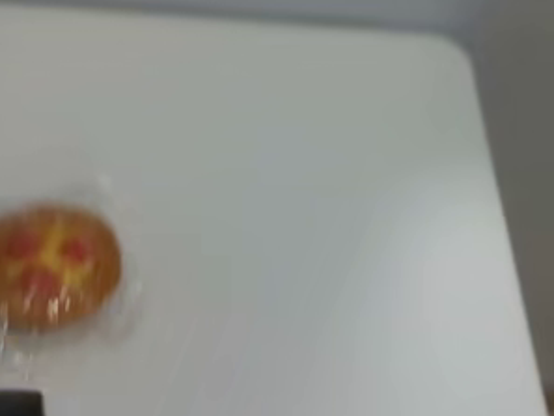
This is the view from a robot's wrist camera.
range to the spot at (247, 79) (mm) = 724
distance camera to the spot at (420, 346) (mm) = 609
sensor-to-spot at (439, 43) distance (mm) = 776
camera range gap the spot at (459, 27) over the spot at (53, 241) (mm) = 210
